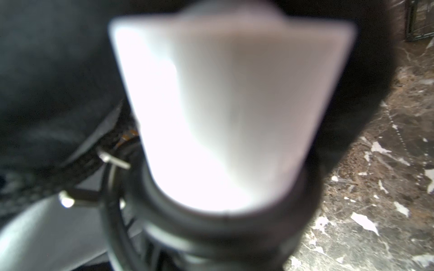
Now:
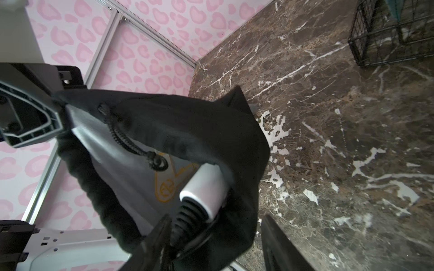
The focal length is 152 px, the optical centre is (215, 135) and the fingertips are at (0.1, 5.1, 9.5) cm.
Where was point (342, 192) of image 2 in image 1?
[416, 216]
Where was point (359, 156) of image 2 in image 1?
[433, 163]
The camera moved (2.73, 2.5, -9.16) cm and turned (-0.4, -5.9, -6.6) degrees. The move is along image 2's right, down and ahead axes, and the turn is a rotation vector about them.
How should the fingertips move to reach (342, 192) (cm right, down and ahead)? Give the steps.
Same point in image 1: (416, 216)
Lens distortion: small
Corrected for the turn = (416, 216) rotated by (0.4, 5.9, 6.6) degrees = (452, 254)
Shift in x = 452 - 342 = 110 px
Pixels from centre = 452 - 215 = 237 px
Depth = (focal length * move right - pixels from centre * move ahead) / shift = (152 * 2.73 - 237 * (-9.16)) / 110 = (414.96 - (-2170.92)) / 110 = 2585.88 / 110 = 23.5 cm
Right of the camera ~ 19.6 cm
Down from the camera ~ 8.2 cm
From the fingertips = (right, down, depth) - fingertips = (19.6, 8.2, 23.5) - (0.1, 5.1, 9.5) = (19.5, 3.1, 14.0) cm
Between the fingers? no
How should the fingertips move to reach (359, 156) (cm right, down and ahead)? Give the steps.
Same point in image 1: (433, 163)
Lens distortion: small
Corrected for the turn = (433, 163) rotated by (0.4, 5.9, 6.6) degrees = (483, 197)
Shift in x = 483 - 359 = 124 px
Pixels from centre = 483 - 215 = 268 px
Depth = (focal length * move right - pixels from centre * move ahead) / shift = (152 * 2.73 - 268 * (-9.16)) / 124 = (414.96 - (-2454.88)) / 124 = 2869.84 / 124 = 23.1 cm
Right of the camera ~ 22.0 cm
Down from the camera ~ 3.0 cm
From the fingertips = (right, down, depth) - fingertips = (22.0, 3.0, 23.1) - (0.1, 5.1, 9.5) = (21.9, -2.1, 13.6) cm
Between the fingers? no
